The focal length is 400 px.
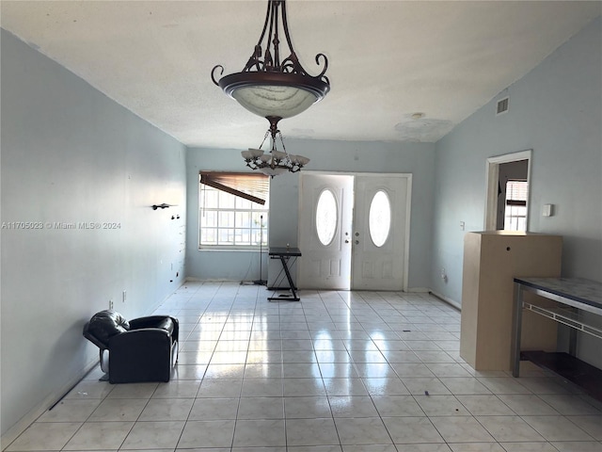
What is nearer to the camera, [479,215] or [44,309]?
[44,309]

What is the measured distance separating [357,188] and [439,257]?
173 cm

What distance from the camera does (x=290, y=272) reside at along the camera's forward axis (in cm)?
675

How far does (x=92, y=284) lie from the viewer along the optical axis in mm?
3416

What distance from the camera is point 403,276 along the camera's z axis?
22.4ft

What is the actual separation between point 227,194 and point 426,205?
355 cm

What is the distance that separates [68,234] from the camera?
3.00 meters

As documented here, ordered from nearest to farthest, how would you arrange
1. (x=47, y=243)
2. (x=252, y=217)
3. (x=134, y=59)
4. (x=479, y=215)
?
(x=47, y=243), (x=134, y=59), (x=479, y=215), (x=252, y=217)

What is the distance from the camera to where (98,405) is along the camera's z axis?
2812 millimetres

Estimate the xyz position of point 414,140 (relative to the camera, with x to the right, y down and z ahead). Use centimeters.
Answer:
(189, -142, 658)

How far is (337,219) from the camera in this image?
6828 millimetres

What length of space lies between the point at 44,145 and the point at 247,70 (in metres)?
1.94

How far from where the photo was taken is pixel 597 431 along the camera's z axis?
2.62 m

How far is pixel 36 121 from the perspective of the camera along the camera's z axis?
8.32 feet

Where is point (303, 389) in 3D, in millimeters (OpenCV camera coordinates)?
(19, 1285, 3113)

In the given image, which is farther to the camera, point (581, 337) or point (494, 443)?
point (581, 337)

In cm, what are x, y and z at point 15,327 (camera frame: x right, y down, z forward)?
(-171, 61, 237)

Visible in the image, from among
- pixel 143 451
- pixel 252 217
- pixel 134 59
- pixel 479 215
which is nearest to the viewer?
pixel 143 451

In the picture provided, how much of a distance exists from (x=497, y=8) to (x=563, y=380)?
2951 mm

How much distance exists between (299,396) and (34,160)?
2454 millimetres

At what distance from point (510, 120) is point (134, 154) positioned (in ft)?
14.0

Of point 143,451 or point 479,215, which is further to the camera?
point 479,215

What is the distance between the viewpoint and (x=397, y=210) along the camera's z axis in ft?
22.1
